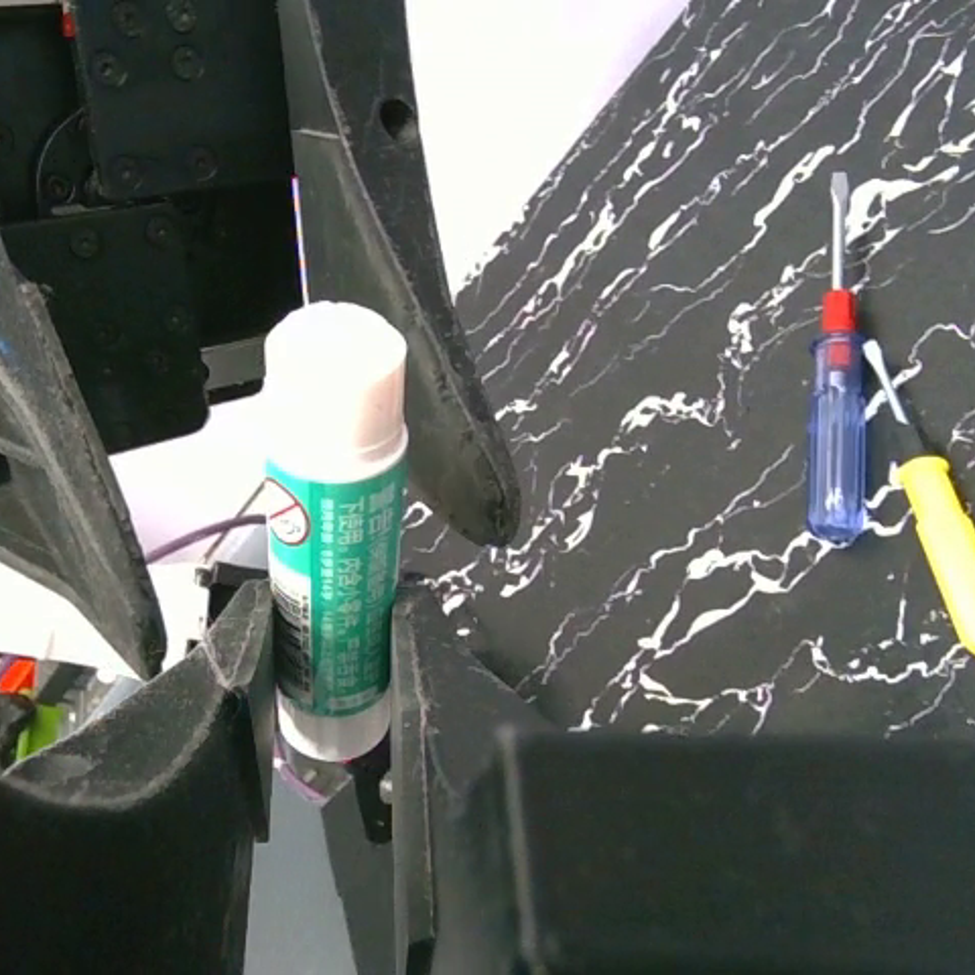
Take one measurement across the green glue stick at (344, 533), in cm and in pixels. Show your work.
Physical size ≈ 1.8 cm
Opposite edges: (267, 533), (401, 533)
Apparent size = 401 - 267 = 134 px
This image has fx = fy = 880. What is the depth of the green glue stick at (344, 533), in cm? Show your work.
Distance = focal length * physical size / apparent size = 880 * 1.8 / 134 = 11.8 cm
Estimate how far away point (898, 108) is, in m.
0.44
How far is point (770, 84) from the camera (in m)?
0.51
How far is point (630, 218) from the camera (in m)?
0.57
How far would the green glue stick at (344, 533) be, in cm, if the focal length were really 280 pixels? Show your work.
Distance = focal length * physical size / apparent size = 280 * 1.8 / 134 = 3.8 cm
